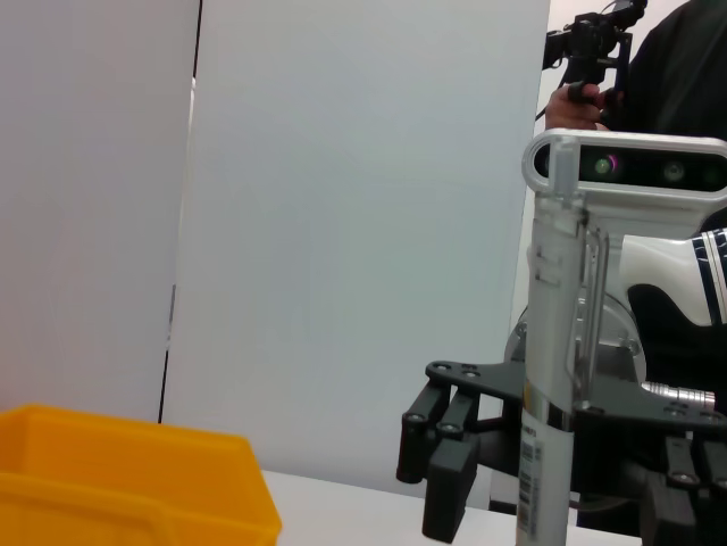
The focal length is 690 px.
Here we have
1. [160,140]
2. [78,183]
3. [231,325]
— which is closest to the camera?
[78,183]

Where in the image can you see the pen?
(552, 364)

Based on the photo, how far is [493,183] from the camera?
77.7cm

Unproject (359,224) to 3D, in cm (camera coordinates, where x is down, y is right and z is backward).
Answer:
(-5.8, 0.4, -79.0)

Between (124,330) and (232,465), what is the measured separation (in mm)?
241

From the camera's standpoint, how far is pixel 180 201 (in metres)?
0.767

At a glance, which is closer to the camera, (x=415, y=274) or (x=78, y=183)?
(x=78, y=183)

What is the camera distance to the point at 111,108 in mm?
614

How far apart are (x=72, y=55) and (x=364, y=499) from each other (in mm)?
507

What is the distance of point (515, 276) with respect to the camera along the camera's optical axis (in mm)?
778

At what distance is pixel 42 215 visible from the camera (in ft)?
1.776

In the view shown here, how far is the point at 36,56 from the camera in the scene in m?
0.508

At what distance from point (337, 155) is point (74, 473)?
0.433 metres

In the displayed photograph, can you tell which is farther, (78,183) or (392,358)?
(392,358)

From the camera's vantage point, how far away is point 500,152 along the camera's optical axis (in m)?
0.775

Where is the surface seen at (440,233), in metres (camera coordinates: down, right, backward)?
(-0.047, 0.096, -0.783)

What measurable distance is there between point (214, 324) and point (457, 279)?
0.940 ft

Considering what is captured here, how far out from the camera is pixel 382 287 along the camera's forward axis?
0.790m
